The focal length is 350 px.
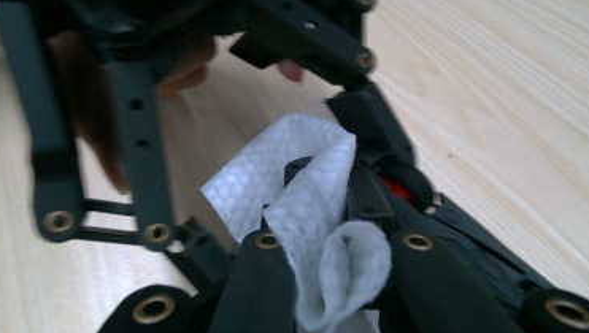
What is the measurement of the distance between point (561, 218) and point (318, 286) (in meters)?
0.144

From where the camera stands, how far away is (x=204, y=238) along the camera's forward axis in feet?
0.318

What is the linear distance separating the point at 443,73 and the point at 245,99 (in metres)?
0.118

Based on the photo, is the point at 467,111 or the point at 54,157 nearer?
the point at 54,157

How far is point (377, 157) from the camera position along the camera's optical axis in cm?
12.9

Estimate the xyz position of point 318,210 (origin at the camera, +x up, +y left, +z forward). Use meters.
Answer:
(-0.009, -0.005, 0.075)

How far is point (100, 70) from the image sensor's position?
0.093 metres

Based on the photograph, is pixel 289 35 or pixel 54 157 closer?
pixel 54 157

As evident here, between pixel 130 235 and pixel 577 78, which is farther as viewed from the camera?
pixel 577 78

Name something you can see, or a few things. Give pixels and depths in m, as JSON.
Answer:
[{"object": "folded white wipe", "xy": [310, 184], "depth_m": 0.078}]

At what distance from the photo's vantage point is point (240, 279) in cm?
6.1

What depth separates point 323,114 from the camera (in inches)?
7.32

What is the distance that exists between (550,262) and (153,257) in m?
0.163

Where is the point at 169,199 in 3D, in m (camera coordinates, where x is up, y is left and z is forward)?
(-0.008, 0.033, 0.089)

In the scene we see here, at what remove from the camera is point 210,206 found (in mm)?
154

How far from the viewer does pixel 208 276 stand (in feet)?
0.313

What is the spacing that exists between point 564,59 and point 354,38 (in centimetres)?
17.7

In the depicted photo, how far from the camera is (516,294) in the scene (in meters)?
0.083
